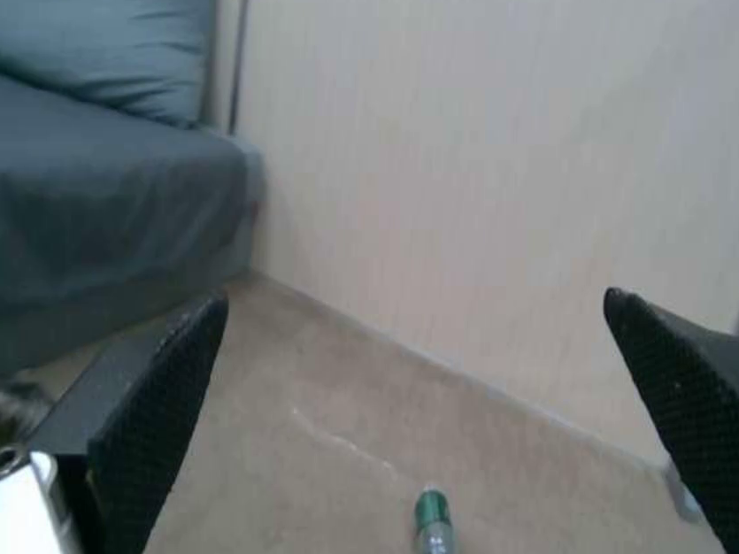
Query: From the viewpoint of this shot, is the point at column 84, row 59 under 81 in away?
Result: yep
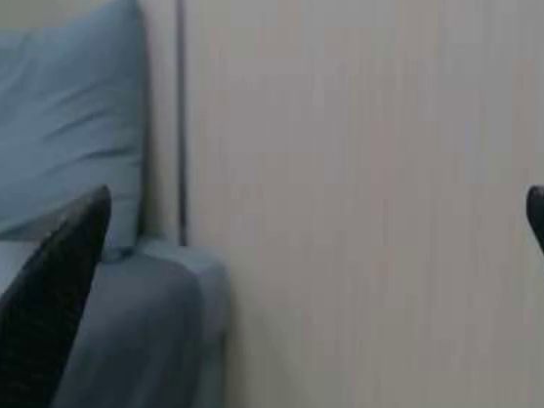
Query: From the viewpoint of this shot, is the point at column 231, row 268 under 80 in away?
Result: yep
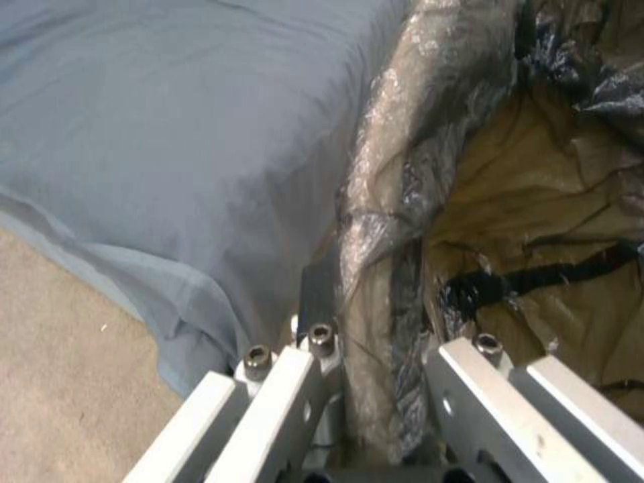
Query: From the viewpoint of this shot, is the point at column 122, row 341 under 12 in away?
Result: nope
